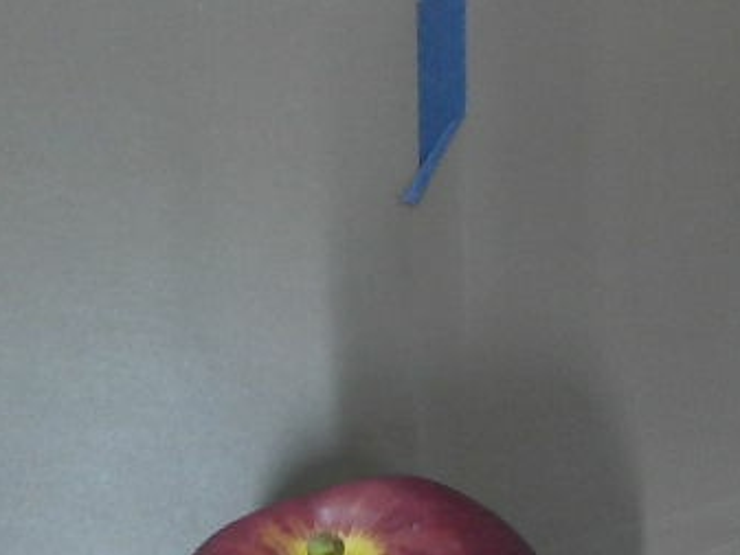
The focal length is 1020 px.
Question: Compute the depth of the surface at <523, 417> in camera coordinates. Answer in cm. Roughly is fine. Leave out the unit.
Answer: 22

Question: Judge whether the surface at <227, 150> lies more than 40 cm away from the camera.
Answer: No.

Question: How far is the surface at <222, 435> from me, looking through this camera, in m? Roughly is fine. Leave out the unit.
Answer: 0.22

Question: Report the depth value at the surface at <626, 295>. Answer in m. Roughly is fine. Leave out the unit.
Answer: 0.21

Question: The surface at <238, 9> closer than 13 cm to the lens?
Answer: No.

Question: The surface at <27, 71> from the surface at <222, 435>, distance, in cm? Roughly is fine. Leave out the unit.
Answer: 9

